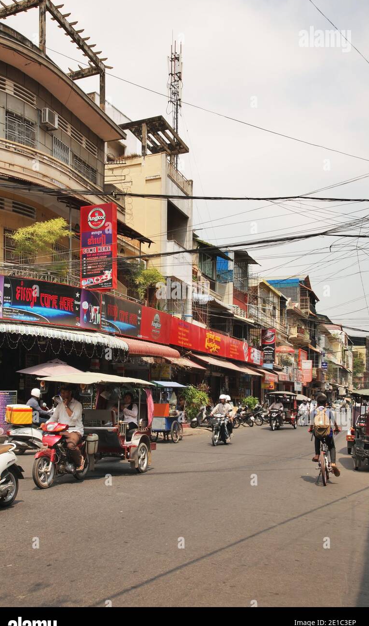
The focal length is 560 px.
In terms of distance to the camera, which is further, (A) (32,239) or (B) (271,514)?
(A) (32,239)

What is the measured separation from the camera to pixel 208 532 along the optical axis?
22.4 ft

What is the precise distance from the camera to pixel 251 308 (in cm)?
4922

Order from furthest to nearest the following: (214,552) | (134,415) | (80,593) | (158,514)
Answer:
(134,415) → (158,514) → (214,552) → (80,593)

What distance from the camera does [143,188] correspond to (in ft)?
104

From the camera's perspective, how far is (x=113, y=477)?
11.2 metres

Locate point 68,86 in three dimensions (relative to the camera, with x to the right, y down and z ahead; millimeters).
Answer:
(-4363, -8480, 20916)

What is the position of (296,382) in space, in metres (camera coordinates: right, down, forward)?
(12.41, 7.71, 61.89)

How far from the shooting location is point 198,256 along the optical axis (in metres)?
38.2

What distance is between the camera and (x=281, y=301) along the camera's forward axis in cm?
6118

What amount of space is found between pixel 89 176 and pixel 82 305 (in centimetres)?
764

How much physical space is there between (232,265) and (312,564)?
125ft

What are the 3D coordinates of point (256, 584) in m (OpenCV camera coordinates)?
(0.64, 2.40, 4.93)

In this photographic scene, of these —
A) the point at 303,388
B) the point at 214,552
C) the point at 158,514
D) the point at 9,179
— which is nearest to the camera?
the point at 214,552

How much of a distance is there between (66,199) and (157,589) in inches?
700

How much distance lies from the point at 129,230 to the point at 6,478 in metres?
17.3

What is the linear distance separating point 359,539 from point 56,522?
3781 mm

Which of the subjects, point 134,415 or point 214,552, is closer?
point 214,552

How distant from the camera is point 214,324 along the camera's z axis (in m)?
41.8

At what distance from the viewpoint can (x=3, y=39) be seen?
697 inches

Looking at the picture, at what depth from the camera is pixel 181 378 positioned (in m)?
33.2

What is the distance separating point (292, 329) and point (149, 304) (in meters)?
39.4

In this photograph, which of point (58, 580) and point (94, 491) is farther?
point (94, 491)
